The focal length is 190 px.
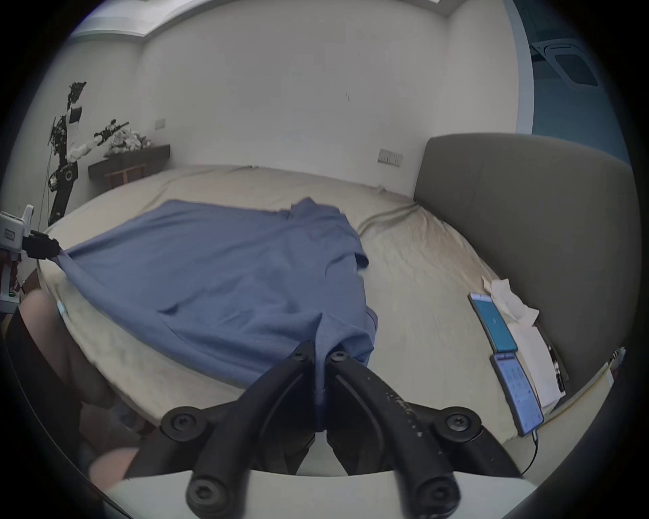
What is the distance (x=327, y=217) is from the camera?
534mm

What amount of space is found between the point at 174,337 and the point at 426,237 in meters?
0.713

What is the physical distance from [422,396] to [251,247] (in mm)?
355

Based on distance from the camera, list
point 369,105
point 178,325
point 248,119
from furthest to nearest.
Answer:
point 248,119, point 369,105, point 178,325

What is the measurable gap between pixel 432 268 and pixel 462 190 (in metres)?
0.572

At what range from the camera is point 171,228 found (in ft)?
1.195

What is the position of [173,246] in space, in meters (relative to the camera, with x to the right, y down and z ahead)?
(-0.299, -0.026, 0.304)

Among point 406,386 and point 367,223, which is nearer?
point 406,386

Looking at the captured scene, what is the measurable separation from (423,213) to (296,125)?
1.062m

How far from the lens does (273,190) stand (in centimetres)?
79.0

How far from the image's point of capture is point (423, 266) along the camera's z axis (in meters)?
0.426

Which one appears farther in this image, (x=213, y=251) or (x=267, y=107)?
(x=267, y=107)

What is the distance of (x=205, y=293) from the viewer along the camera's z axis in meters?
0.220

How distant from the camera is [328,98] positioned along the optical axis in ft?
3.414

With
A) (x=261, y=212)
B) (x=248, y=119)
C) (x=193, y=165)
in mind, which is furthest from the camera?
(x=193, y=165)

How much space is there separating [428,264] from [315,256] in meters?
0.297

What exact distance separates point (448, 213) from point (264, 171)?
1.146 meters

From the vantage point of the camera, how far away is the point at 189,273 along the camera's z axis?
9.79 inches

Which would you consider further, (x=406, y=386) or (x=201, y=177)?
(x=201, y=177)

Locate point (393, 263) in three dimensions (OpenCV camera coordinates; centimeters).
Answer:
(15.6, 0.8, 41.5)

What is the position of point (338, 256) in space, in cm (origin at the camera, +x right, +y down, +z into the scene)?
(2.5, -0.6, 34.7)

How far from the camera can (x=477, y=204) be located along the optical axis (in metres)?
0.587

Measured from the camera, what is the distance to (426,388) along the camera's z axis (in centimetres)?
17.7
